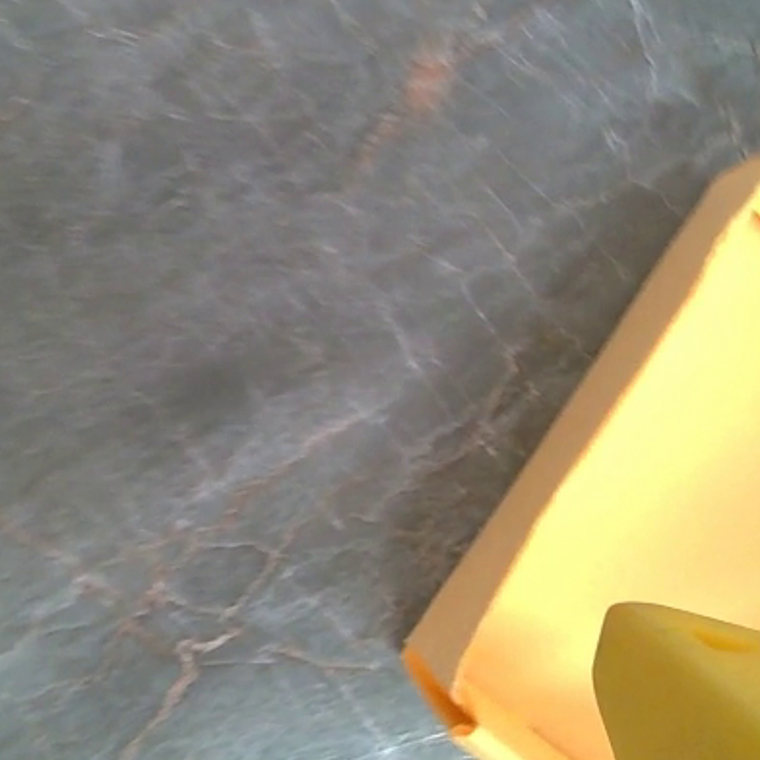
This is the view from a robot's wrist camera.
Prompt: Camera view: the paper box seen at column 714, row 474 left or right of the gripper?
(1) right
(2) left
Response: 1

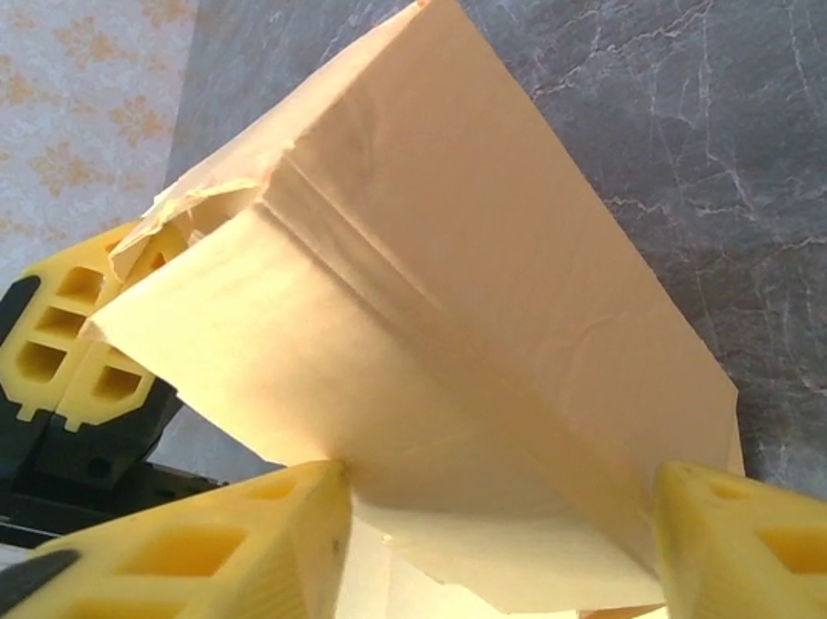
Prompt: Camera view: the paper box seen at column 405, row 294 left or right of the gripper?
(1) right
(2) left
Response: 2

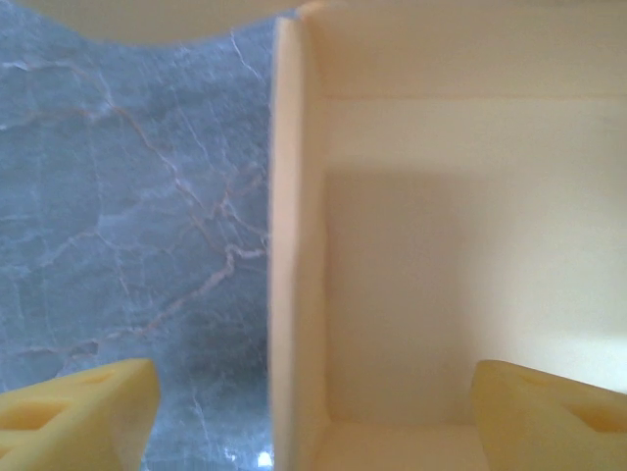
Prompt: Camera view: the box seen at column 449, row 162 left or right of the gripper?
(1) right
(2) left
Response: 1

